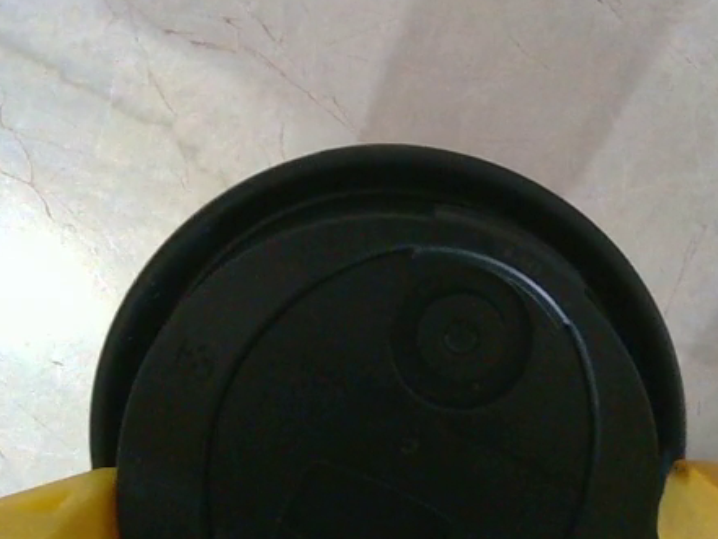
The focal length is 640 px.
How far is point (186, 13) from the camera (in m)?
0.19
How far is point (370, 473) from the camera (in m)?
0.08
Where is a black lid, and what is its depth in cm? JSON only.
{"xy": [393, 437], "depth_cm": 8.2}
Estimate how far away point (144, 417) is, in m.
0.08
